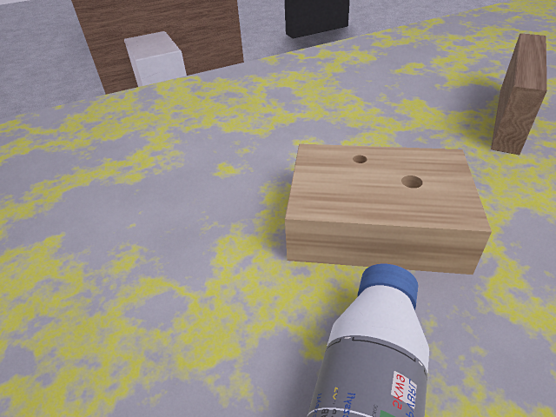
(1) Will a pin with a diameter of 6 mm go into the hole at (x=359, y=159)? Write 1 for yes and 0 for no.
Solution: 1
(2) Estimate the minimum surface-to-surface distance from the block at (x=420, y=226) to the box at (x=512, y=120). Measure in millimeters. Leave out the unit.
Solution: 73
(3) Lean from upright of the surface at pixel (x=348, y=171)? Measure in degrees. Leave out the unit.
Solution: 90
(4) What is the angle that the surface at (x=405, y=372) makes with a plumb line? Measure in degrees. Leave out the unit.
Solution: 59
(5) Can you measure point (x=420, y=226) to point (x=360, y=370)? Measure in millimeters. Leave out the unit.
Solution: 99
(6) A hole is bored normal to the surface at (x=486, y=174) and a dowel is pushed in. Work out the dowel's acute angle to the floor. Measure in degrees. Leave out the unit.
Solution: 90
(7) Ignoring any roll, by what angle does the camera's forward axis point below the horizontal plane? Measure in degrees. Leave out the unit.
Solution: 42
